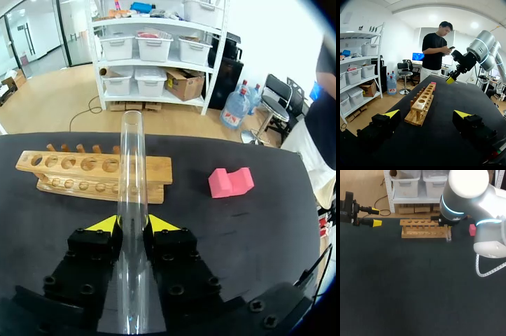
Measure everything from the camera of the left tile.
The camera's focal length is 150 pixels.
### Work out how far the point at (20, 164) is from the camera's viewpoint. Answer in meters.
~0.14 metres.

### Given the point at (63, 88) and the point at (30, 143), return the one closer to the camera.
The point at (30, 143).

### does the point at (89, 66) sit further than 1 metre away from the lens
Yes.

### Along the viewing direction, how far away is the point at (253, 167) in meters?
~0.33 metres.

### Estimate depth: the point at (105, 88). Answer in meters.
~1.34 metres.

